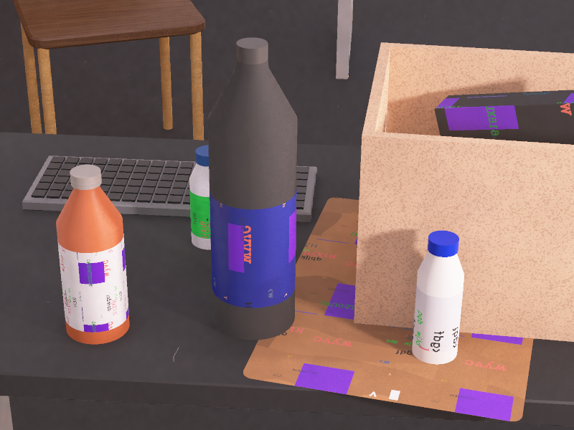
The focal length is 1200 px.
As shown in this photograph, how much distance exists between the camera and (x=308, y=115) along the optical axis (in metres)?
3.629

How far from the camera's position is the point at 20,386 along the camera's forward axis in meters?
1.204

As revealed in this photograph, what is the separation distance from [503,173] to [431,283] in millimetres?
128

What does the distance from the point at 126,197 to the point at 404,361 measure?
1.479 feet

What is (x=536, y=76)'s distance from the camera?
4.532ft

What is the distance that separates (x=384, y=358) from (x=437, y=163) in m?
0.208

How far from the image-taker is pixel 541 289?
48.40 inches

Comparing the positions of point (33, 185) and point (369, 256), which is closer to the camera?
point (369, 256)

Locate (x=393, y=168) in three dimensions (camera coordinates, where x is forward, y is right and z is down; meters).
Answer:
(1.187, 0.105, -0.046)

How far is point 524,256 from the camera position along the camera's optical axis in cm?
121.3

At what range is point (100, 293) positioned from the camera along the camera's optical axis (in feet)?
3.986

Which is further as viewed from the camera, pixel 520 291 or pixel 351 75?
pixel 351 75

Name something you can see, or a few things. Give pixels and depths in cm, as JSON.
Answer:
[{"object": "bottle", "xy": [252, 200], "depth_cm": 117.2}]

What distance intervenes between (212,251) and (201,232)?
0.174 metres

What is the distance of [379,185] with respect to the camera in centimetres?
119.8

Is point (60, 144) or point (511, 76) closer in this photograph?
point (511, 76)

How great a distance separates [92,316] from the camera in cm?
122.6

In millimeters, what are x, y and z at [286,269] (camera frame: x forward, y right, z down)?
(1230, 0, 55)
